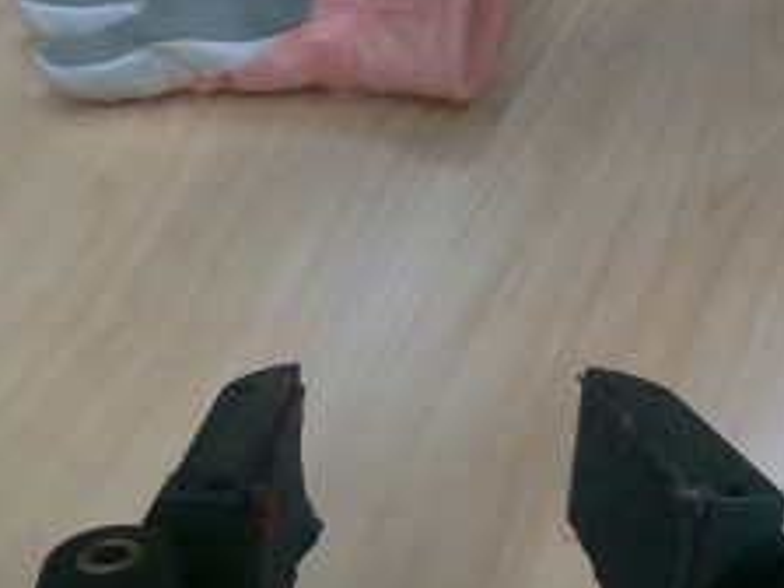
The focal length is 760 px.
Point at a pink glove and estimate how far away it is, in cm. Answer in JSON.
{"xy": [152, 40], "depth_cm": 29.5}
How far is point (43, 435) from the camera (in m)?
0.273
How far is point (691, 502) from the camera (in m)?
0.074
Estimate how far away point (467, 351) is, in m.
0.258
